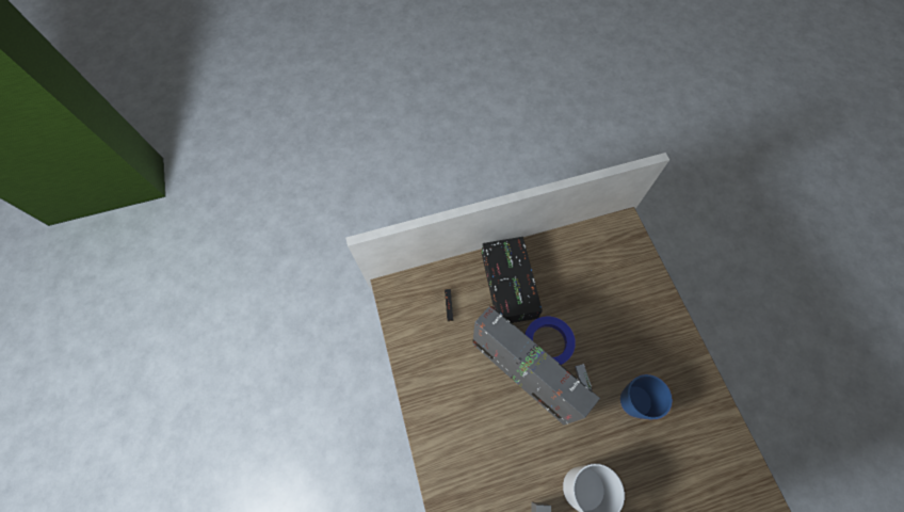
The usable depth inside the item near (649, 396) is 0.078 m.
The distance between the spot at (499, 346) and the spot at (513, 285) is 0.201 m.
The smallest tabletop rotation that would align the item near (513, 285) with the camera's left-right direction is 80 deg.
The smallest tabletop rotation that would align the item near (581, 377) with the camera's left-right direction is 78 deg.
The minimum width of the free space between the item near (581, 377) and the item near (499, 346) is 0.037 m.
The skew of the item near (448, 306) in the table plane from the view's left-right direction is 85 deg.
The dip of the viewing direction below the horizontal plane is 66 deg.
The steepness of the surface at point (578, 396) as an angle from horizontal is 0 deg.
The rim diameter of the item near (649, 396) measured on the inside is 0.080 m.
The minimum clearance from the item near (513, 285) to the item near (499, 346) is 0.026 m.
